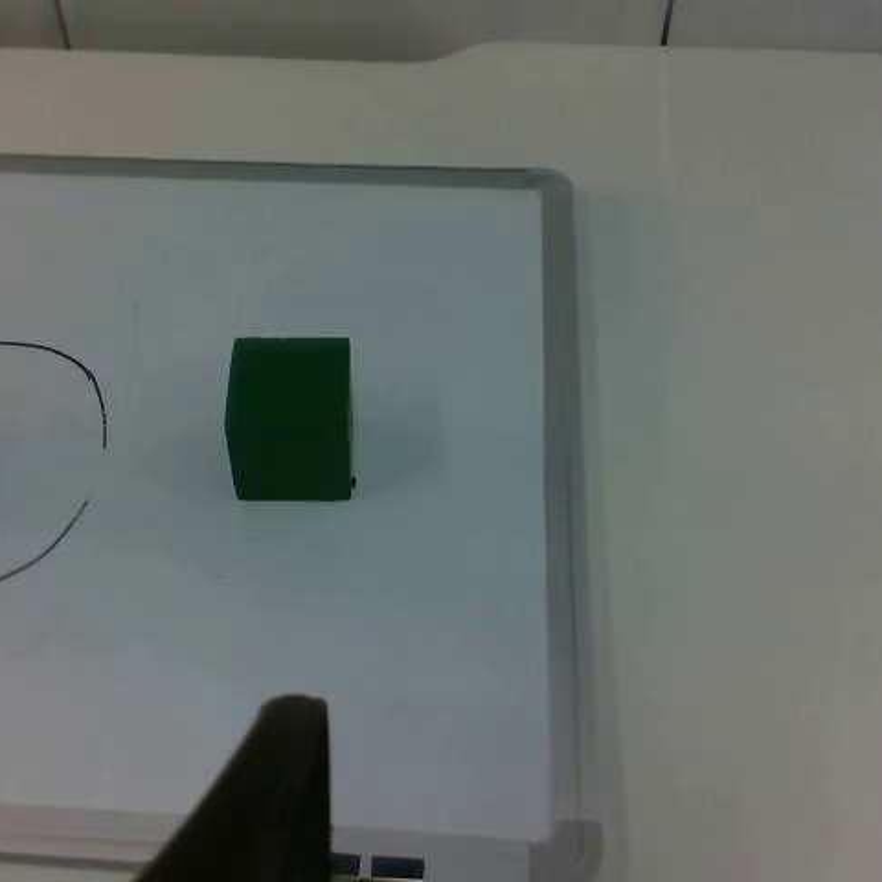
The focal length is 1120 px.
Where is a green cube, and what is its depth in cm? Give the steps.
Position in the image: (287, 418)
Edge pixels: (288, 339), (288, 498)
Apparent size = 498 - 339 = 159 px
Physical size ≈ 6.6 cm
Distance from the camera = focal length * physical size / apparent size = 1120 * 6.6 / 159 = 46.5 cm
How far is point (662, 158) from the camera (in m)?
0.618
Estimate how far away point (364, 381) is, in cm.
51.3
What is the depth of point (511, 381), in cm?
51.1
